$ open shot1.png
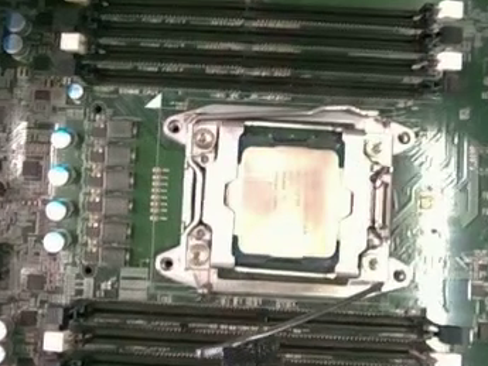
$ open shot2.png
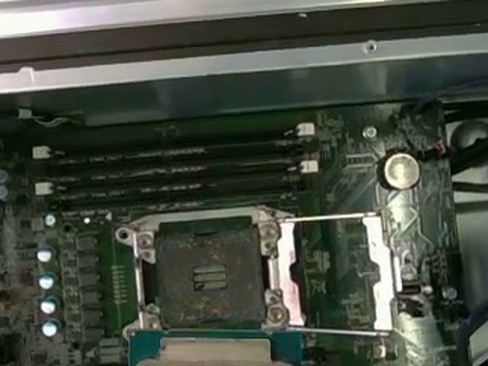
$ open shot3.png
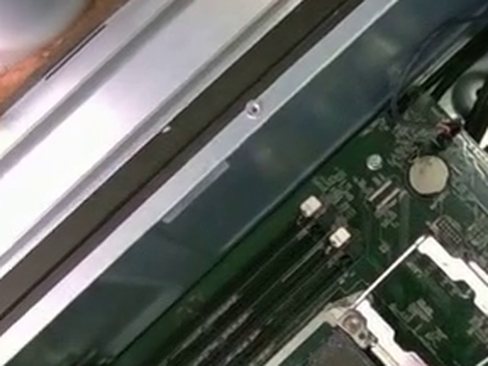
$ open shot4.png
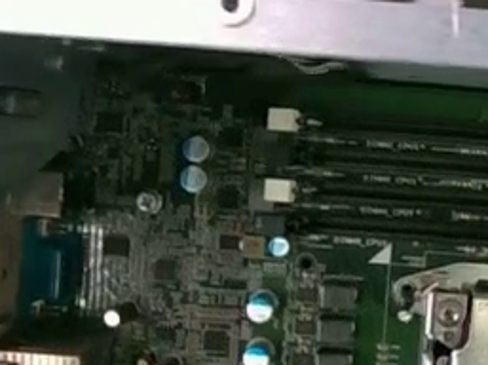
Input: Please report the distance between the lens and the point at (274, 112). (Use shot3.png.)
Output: 7.7 inches.
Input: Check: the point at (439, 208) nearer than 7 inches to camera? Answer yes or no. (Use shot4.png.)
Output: No.
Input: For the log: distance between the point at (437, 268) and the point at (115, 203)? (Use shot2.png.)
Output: 7.3 inches.
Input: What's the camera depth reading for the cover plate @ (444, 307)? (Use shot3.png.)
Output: 12.6 inches.
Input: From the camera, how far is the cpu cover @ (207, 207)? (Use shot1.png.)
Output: 8.8 inches.
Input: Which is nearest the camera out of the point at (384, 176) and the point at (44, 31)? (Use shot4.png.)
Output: The point at (44, 31).
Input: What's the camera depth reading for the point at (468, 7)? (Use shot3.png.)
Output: 12.3 inches.
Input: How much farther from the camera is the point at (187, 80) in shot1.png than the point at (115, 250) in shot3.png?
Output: 1.3 inches.
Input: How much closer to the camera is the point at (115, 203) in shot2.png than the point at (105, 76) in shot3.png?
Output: 2.1 inches.
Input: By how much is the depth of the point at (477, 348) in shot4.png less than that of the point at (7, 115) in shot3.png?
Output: 6.9 inches.
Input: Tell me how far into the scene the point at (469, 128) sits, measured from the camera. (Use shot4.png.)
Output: 8.8 inches.
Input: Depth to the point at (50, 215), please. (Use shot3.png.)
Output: 15.1 inches.
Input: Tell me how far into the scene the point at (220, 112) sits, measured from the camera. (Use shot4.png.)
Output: 9.2 inches.
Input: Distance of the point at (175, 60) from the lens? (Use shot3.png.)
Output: 15.3 inches.
